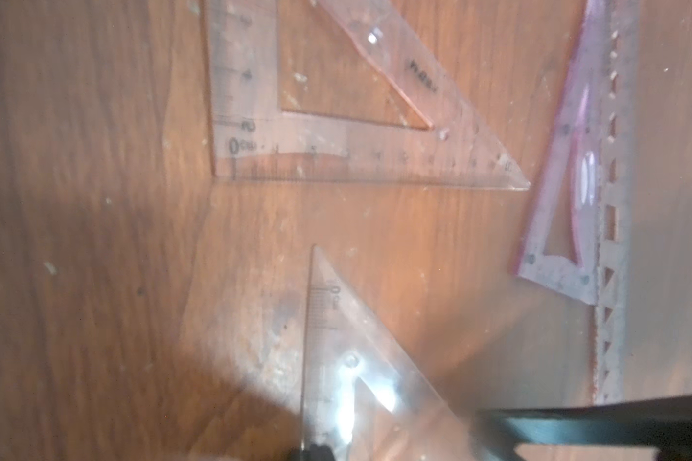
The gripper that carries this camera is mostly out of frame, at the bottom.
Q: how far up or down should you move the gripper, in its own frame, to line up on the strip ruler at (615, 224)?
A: For the arm to point straight at the strip ruler at (615, 224), its up/down shift in the end effector's frame is 3 centimetres up.
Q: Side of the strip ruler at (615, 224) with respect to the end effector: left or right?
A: With respect to the fingers, the strip ruler at (615, 224) is located on the right.
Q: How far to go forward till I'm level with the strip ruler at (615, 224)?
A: To be level with the strip ruler at (615, 224), the gripper must still advance 9 centimetres.
